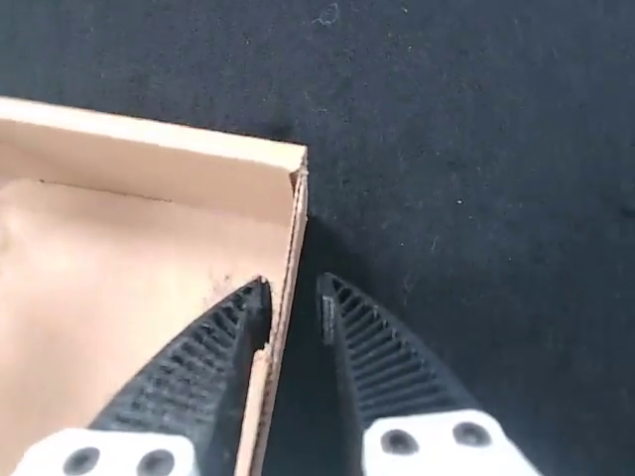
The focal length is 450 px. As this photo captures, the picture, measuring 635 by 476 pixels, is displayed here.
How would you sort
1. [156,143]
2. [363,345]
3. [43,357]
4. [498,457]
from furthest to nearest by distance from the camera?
[43,357] → [156,143] → [363,345] → [498,457]

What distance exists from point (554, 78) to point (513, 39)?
0.075ft

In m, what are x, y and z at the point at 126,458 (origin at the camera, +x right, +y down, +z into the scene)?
(-0.030, 0.036, 0.072)

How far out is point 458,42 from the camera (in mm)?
182

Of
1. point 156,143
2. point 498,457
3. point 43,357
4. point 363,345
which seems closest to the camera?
point 498,457

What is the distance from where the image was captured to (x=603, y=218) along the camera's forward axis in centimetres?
16.2

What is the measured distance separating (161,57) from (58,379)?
0.420 feet

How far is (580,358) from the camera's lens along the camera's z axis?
5.94 inches

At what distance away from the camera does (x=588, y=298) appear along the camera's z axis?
0.510ft

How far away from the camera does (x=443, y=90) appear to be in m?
0.177

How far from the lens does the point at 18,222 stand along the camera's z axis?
0.168 m

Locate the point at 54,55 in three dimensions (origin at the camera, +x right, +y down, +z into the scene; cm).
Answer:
(-10.7, -7.4, 18.7)

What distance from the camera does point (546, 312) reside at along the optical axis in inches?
6.09

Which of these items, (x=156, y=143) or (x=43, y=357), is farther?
(x=43, y=357)

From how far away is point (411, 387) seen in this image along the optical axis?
0.091 metres

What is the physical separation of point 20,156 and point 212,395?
117 mm

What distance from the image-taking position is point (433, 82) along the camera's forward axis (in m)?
0.177

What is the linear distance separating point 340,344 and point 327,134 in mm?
93

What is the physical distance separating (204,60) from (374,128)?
0.244 feet

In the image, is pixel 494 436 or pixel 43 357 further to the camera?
pixel 43 357

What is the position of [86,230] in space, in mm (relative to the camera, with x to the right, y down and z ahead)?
(-83, -1, 167)

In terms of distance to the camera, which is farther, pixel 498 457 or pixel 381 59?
pixel 381 59
